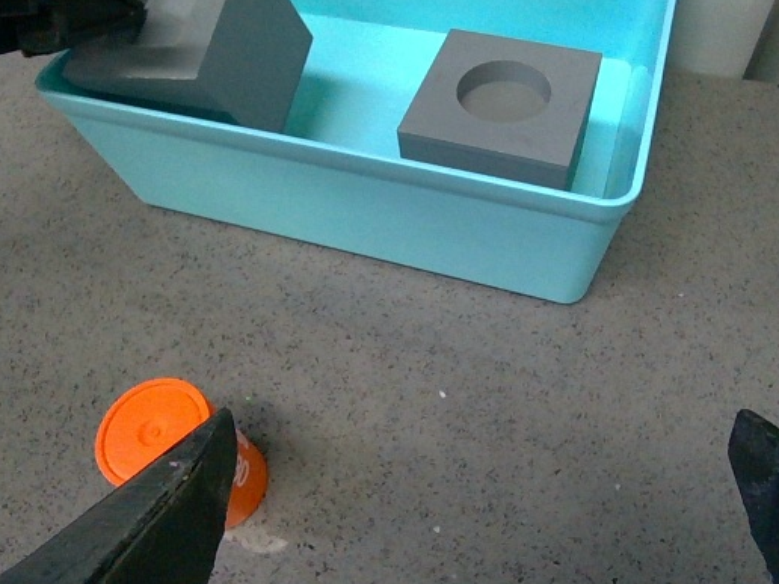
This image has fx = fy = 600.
Distance from the claw tips to the orange cylinder is estimated at 17.8 cm.
